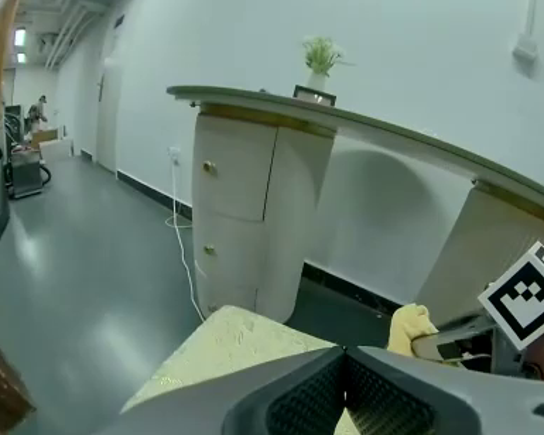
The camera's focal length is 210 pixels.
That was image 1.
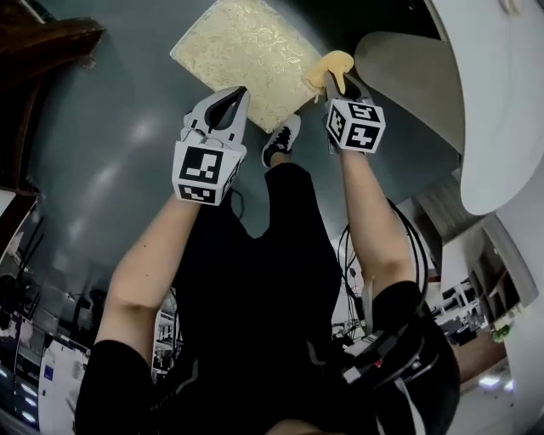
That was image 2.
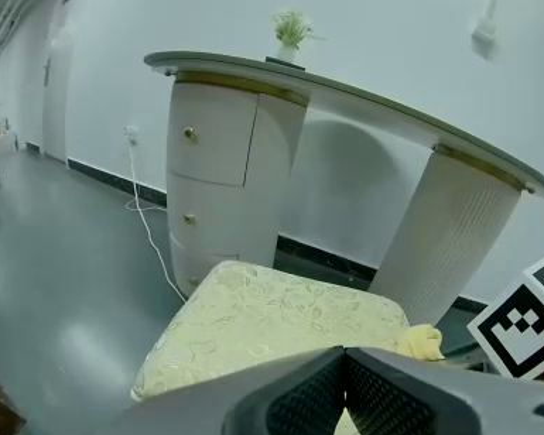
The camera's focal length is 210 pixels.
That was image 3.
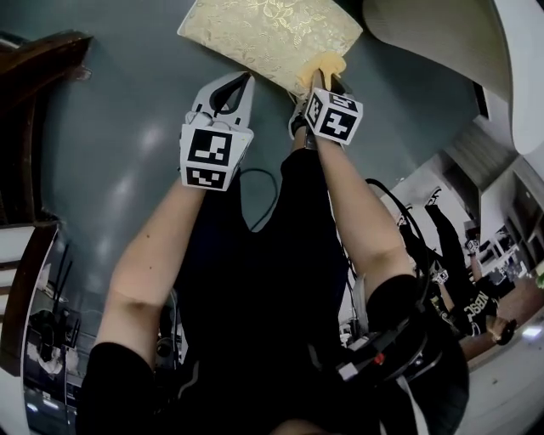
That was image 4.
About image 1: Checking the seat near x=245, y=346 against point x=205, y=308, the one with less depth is the seat near x=245, y=346.
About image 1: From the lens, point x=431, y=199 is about 0.674m away.
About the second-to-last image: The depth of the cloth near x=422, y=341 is 0.190m.
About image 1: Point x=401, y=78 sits 0.676m from the camera.
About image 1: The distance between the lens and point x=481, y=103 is 0.512m.
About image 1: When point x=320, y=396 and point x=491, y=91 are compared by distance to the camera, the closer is point x=320, y=396.
